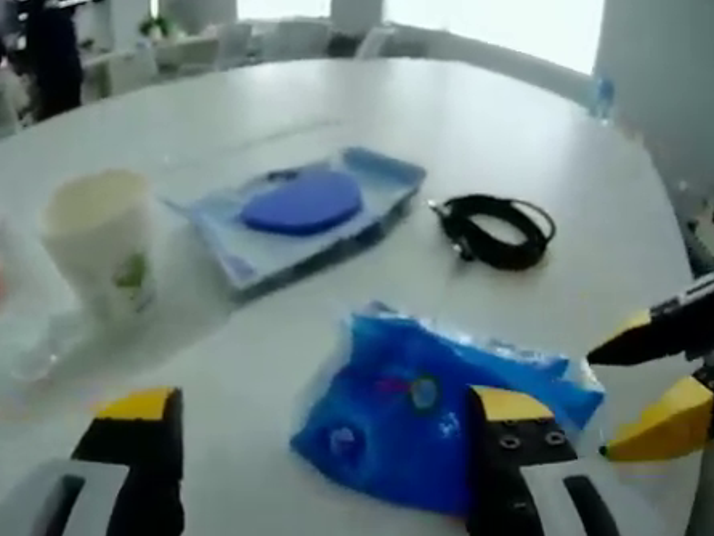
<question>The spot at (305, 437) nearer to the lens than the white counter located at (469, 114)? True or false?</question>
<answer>true</answer>
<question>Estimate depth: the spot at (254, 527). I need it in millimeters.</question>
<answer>around 107 millimeters</answer>
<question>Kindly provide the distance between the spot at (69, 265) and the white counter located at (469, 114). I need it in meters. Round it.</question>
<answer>around 0.70 meters</answer>
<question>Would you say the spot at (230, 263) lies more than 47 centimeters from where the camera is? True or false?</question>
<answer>false</answer>
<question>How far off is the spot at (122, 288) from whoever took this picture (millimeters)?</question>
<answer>around 147 millimeters</answer>
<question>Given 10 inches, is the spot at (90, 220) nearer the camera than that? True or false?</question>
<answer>true</answer>
